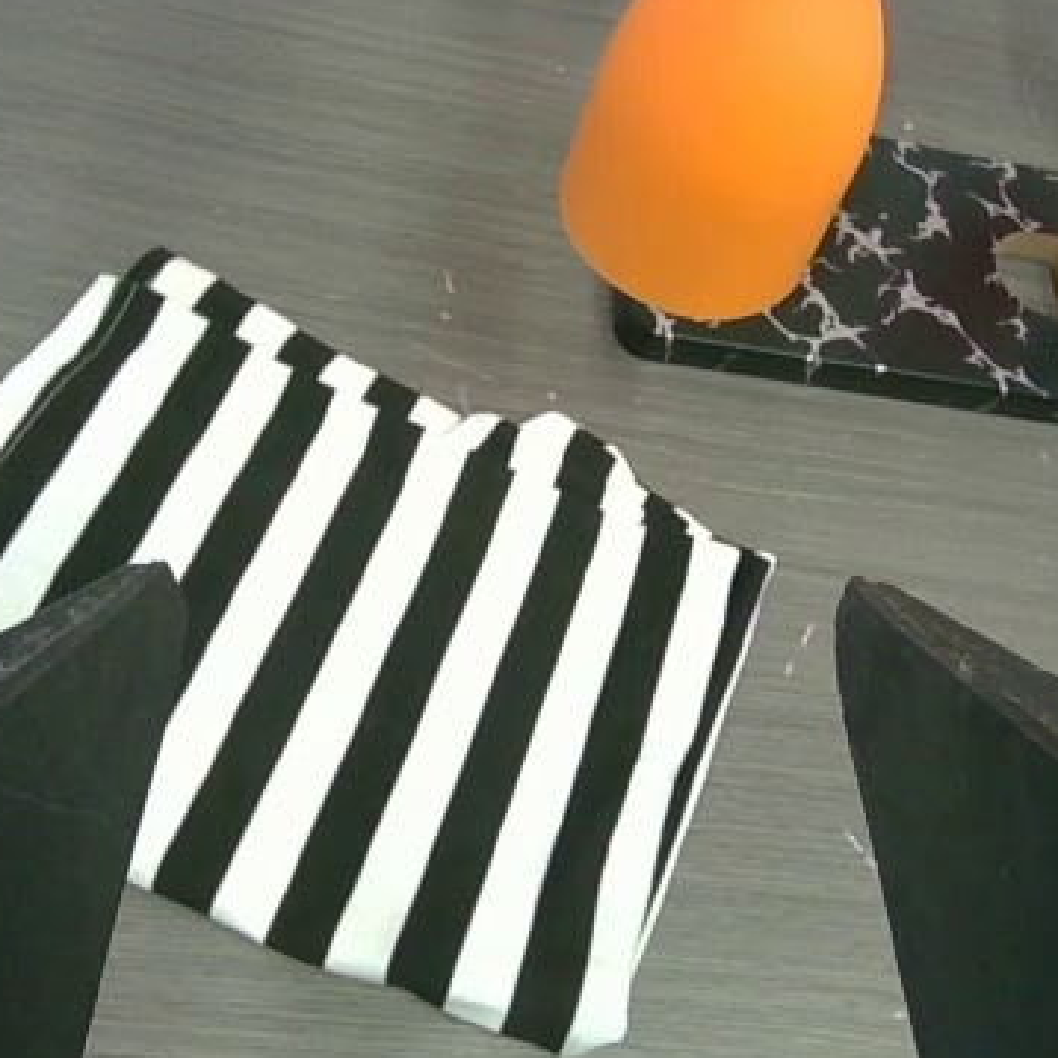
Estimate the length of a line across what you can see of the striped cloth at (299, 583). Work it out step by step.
Real span: about 20.1 cm
Opposite edges: (170, 896), (384, 377)
Span in pixels = sqrt((384 - 170)^2 + (896 - 377)^2) = 561 px
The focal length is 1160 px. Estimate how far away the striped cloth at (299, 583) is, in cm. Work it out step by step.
Depth = focal length * real span / span in pixels = 1160 * 20.1 / 561 = 41.6 cm
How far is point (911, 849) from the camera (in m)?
0.12
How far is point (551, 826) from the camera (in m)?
0.38
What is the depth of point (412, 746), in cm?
38.6
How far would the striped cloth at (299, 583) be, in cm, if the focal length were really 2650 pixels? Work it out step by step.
Depth = focal length * real span / span in pixels = 2650 * 20.1 / 561 = 94.9 cm
